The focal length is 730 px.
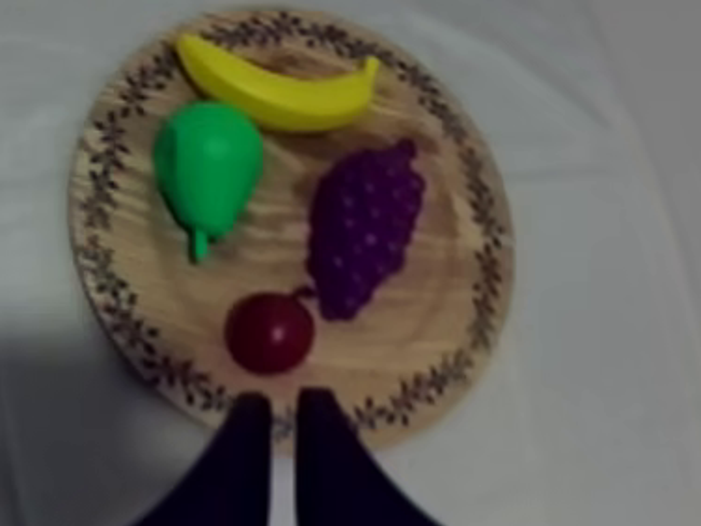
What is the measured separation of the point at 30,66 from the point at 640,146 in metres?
0.51

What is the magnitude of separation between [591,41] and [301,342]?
425 mm

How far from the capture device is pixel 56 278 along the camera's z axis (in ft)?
1.28

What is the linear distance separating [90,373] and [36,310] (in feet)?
0.15

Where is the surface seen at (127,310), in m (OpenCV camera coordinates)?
(-0.125, 0.027, 0.395)

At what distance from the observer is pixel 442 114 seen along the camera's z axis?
20.61 inches

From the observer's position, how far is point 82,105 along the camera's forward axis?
1.378ft

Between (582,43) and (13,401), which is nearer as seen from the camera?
(13,401)

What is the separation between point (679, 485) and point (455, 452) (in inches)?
9.20

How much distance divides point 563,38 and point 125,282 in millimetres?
443

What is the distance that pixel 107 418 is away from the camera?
15.15 inches

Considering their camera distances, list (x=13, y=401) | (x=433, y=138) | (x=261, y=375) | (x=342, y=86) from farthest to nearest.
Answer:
(x=433, y=138) → (x=342, y=86) → (x=261, y=375) → (x=13, y=401)

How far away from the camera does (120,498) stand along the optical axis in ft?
1.24

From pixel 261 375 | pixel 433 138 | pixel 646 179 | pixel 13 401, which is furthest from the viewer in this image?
pixel 646 179

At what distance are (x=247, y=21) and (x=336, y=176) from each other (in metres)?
0.13

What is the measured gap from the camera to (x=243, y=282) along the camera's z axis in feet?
1.43

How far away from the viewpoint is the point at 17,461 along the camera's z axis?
0.36 meters

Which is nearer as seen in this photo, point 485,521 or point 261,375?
point 261,375

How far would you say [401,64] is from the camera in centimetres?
52.0

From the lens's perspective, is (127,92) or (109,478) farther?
(127,92)

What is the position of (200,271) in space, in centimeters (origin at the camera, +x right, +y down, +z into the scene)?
(-8.9, 0.5, 42.5)

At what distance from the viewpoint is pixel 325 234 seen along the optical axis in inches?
17.24

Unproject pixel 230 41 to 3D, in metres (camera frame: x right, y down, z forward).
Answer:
(-0.080, -0.149, 0.467)
